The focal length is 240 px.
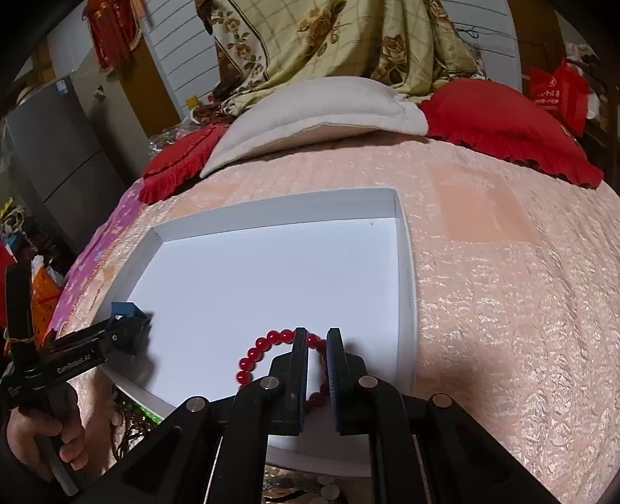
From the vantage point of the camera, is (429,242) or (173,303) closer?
(429,242)

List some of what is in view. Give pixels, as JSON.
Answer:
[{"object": "bracelet", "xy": [267, 337]}]

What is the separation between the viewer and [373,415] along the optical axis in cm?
6.3

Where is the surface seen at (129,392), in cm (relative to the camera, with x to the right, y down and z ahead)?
(-14.3, 9.1, 13.0)

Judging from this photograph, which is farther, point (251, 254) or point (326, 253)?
point (251, 254)

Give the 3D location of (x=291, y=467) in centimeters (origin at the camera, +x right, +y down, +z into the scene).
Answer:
(-0.9, 8.8, 8.4)

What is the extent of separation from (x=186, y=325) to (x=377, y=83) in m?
0.51

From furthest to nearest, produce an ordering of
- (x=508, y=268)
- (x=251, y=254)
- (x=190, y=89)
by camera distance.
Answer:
(x=190, y=89) > (x=251, y=254) > (x=508, y=268)

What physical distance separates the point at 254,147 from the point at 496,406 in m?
0.46

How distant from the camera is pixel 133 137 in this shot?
1.08 m

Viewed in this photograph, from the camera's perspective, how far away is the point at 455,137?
0.922 ft

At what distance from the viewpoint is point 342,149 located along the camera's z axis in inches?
13.56

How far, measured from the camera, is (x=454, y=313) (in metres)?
0.14

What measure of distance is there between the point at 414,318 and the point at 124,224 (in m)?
0.69

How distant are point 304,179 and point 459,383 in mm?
290

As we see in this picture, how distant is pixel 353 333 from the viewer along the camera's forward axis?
15.0cm

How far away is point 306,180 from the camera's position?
11.79 inches

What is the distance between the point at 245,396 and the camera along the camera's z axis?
0.217 feet
